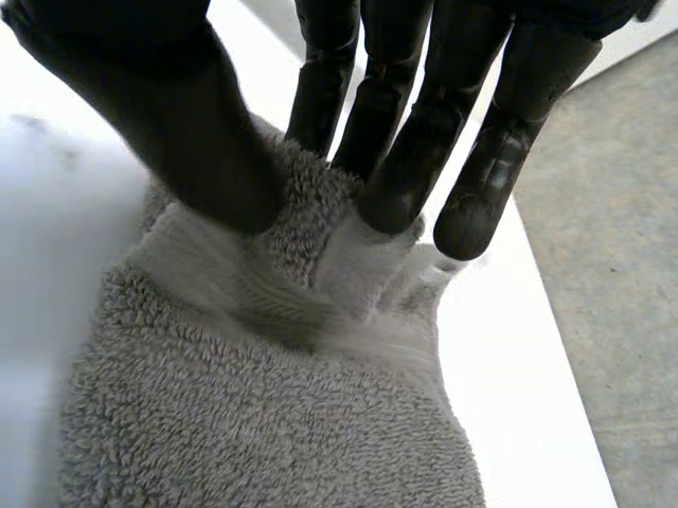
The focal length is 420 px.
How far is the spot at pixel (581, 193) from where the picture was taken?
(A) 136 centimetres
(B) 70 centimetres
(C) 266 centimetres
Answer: B
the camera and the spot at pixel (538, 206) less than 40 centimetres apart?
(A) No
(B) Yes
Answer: A
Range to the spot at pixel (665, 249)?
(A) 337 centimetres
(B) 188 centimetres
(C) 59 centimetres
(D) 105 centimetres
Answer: C
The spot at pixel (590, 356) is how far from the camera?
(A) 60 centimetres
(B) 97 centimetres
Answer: A
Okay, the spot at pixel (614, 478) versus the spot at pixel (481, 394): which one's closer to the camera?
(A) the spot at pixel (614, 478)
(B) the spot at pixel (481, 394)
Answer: B
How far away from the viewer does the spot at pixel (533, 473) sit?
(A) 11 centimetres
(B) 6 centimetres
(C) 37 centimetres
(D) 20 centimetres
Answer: C
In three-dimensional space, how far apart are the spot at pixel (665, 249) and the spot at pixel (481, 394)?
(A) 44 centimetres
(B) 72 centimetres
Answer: A
